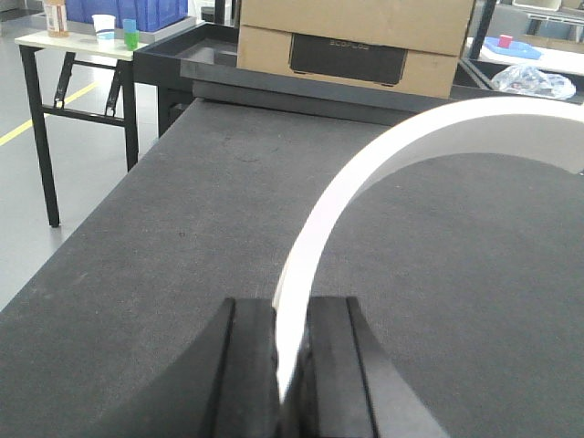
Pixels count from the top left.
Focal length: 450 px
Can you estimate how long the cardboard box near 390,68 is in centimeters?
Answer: 46 cm.
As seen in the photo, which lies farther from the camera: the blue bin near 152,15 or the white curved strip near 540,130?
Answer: The blue bin.
